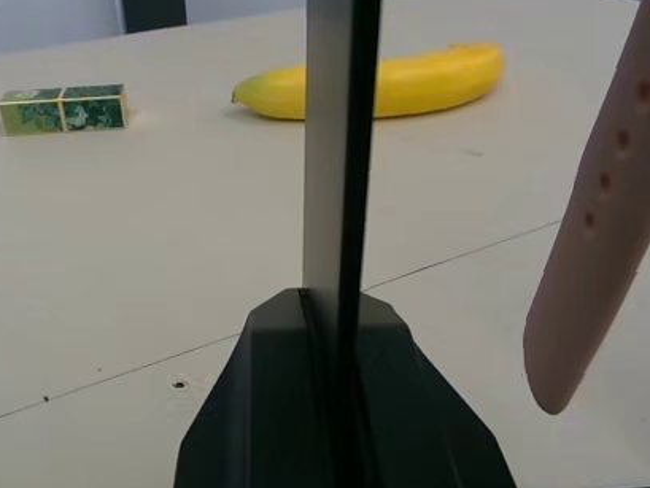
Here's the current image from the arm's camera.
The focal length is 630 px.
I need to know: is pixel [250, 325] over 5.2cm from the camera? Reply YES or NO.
YES
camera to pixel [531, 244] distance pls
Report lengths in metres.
I'd say 0.270m.
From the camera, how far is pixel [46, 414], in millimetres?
It's about 189mm away.
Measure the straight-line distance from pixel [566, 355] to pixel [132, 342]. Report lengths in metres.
That's roughly 0.163m.
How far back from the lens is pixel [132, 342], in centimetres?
21.7cm from the camera.
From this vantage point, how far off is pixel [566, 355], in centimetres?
I'd estimate 9.0cm.
